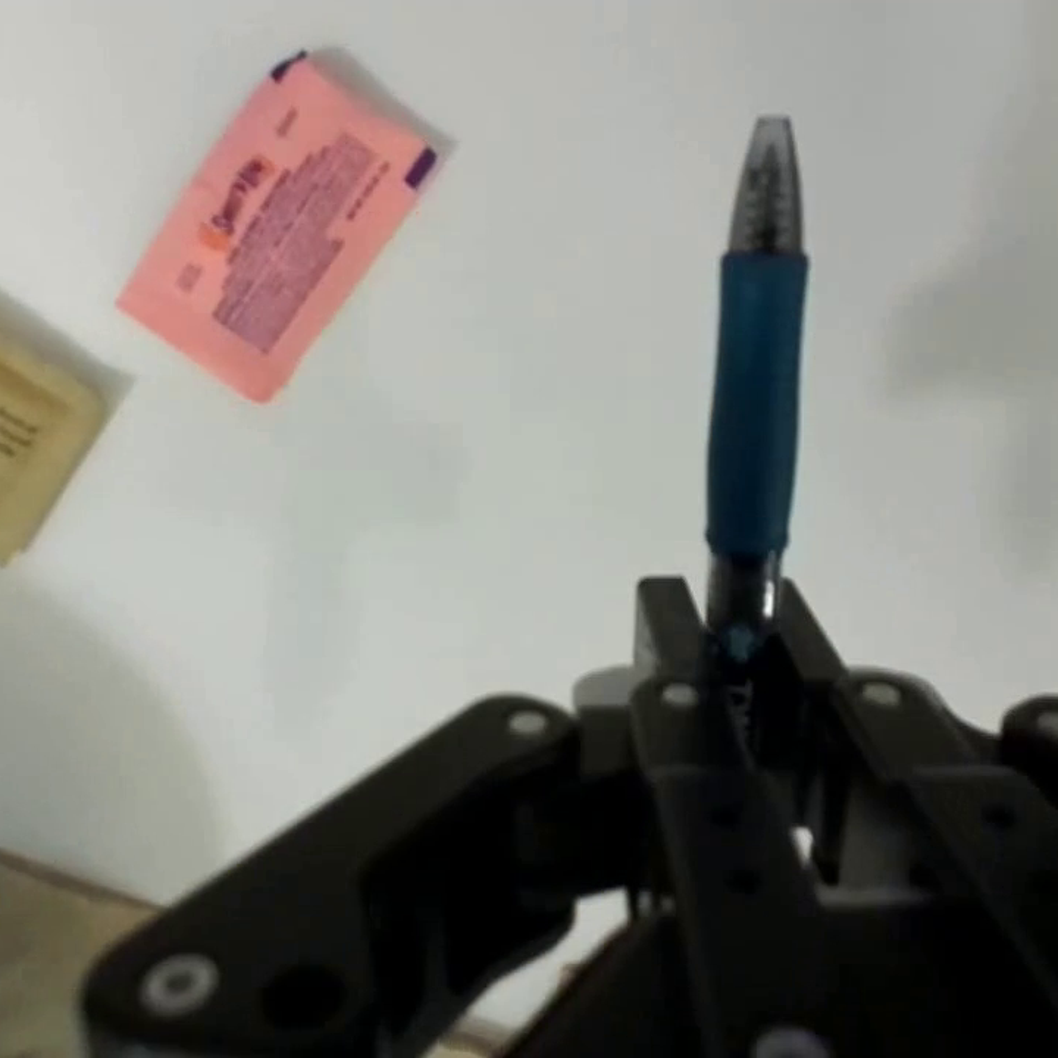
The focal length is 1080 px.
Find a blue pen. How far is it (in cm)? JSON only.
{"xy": [767, 266], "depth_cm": 13.4}
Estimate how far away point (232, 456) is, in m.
0.226
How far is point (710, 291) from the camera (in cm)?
21.4
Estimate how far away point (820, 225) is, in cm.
20.9
